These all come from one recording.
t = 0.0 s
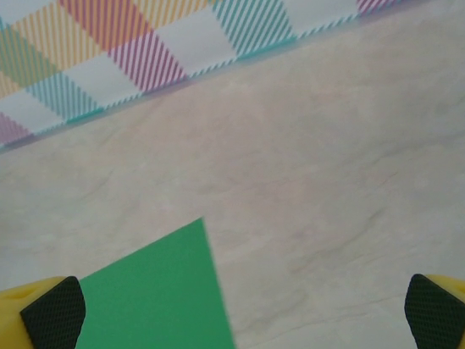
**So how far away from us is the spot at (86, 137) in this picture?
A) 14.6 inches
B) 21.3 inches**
B

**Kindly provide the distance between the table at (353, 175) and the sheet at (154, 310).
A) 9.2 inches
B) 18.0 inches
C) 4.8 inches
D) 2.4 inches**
A

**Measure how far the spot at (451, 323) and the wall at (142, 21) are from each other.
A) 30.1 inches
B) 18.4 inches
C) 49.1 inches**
B

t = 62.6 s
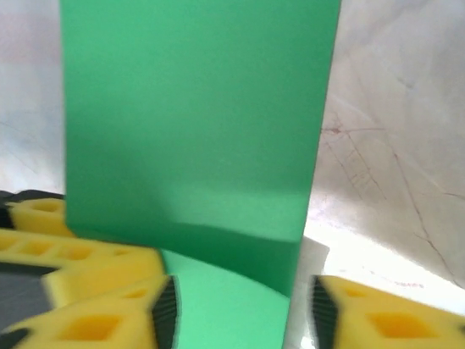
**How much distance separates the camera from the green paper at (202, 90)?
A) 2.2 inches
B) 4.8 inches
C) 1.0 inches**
B

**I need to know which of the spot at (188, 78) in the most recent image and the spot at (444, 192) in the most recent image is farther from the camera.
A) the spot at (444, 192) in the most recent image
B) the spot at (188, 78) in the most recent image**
B

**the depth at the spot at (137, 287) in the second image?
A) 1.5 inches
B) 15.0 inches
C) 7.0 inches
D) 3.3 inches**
D

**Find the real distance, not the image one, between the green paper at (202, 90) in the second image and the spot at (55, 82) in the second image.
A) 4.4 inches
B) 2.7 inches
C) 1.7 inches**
A

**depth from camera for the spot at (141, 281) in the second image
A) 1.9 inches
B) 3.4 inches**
B

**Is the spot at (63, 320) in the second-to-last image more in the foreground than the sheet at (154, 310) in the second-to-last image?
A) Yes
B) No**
A

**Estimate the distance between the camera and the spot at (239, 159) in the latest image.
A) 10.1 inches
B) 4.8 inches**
B

